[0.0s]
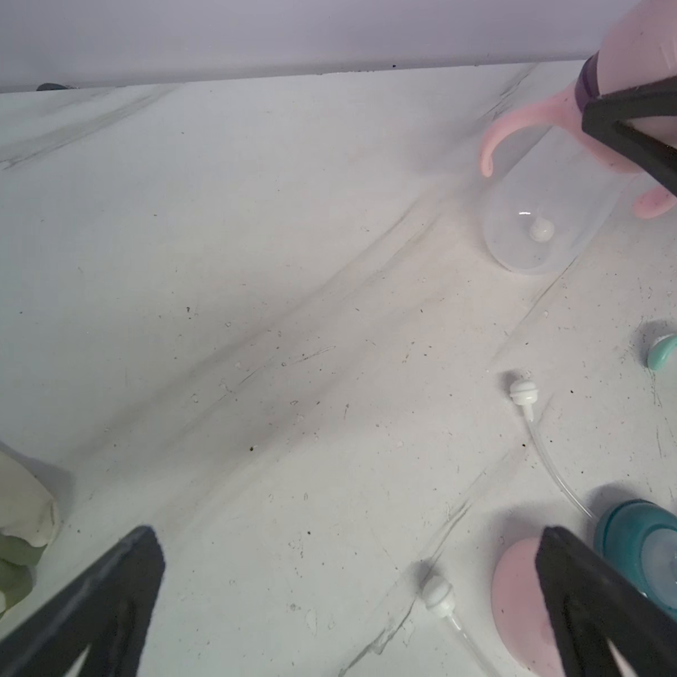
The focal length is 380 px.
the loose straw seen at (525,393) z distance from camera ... 26.8 cm
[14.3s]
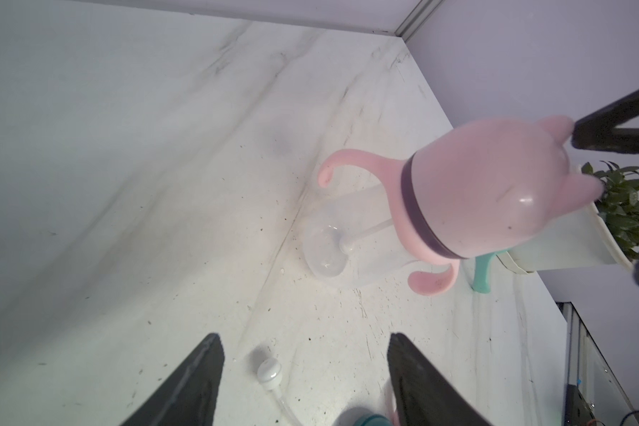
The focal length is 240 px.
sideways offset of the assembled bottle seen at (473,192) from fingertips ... right 7.8 cm
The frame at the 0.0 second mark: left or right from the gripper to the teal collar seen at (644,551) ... right
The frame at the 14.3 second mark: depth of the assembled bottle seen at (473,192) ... 11.6 cm
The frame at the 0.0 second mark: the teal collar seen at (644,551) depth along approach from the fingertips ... 8.4 cm
